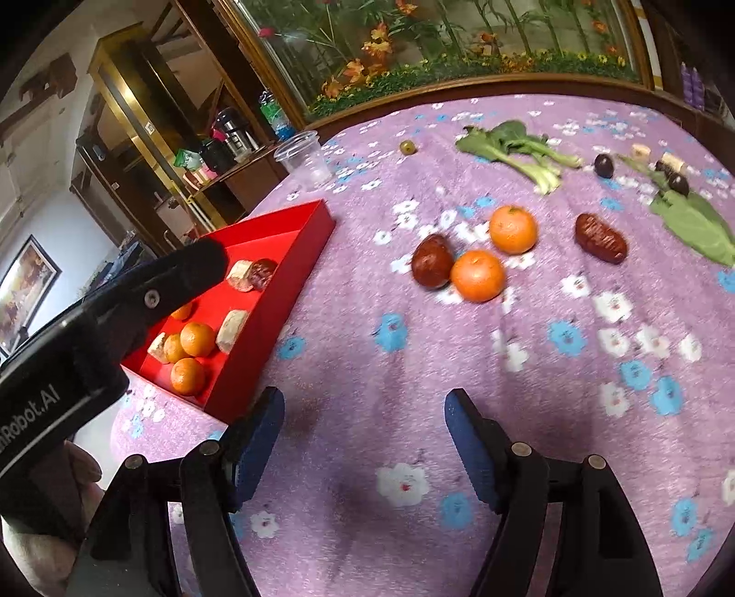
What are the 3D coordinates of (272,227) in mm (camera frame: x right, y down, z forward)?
(-115, -114, 332)

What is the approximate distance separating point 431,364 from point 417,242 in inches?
4.56

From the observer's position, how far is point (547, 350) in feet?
0.423

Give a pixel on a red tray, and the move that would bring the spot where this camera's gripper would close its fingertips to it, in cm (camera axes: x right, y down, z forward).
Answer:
[294,257], offset (-6.2, -8.9, 11.4)

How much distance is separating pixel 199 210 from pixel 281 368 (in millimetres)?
2200

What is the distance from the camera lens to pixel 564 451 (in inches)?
3.73

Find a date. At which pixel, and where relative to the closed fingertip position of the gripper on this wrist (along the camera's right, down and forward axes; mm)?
[431, 261], offset (42, -72, 43)

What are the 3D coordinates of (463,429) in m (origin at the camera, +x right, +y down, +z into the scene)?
(0.037, 0.042, 0.095)

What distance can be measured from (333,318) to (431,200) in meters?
0.155

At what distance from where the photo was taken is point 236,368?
0.608 ft

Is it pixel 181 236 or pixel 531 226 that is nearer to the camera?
pixel 531 226

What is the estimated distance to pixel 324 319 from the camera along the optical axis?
21.5 cm

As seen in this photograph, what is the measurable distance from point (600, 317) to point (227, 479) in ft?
0.634

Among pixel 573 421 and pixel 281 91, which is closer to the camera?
pixel 573 421

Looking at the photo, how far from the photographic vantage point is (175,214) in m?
3.613

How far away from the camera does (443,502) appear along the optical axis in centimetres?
10.6

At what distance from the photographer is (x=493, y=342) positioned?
0.477ft

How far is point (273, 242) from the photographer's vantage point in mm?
330

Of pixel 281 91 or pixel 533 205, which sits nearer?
pixel 533 205
